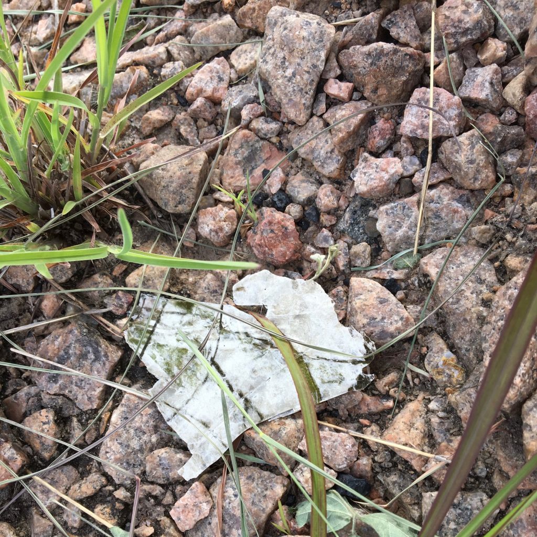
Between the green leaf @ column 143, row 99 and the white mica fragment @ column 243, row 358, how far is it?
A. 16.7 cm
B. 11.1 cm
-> B
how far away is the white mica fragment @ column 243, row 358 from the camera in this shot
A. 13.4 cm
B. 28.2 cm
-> B
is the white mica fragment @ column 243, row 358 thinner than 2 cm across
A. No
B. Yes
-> A
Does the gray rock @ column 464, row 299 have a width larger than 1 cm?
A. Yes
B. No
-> A
